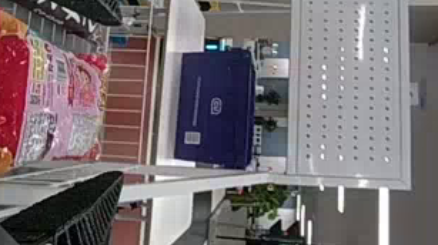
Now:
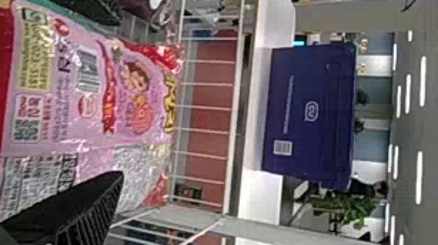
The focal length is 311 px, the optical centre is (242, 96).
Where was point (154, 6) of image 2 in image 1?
[91, 30]
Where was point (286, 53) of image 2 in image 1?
[194, 57]
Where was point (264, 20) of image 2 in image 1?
[175, 29]
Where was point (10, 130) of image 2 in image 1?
[29, 99]
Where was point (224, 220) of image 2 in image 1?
[139, 165]
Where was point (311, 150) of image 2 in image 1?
[216, 138]
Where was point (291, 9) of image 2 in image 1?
[200, 19]
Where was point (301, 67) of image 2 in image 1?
[207, 69]
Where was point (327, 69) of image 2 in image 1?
[228, 71]
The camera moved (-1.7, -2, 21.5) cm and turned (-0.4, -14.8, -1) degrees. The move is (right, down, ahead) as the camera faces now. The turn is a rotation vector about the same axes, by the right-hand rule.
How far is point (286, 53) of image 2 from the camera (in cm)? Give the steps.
In image 1: (194, 57)
Lens distortion: small
Corrected for the turn = (194, 57) rotated by (0.4, 14.8, 1) degrees = (276, 55)
Shift in x = 276 - 286 = -10 px
Pixels from centre = 276 - 242 = 34 px
Depth = (focal length * move right - pixels from centre * move ahead) / shift = (311 * (-1.7) - 34 * 21.5) / (-10) = (-528.7 - 731) / (-10) = -1259.7 / (-10) = 126.0 cm
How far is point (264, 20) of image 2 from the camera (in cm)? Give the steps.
In image 1: (175, 29)
Lens distortion: small
Corrected for the turn = (175, 29) rotated by (0.4, 14.8, 1) degrees = (257, 28)
Shift in y = 28 - 20 = 8 px, too small to triangulate
Estimated depth ≈ 117.2 cm
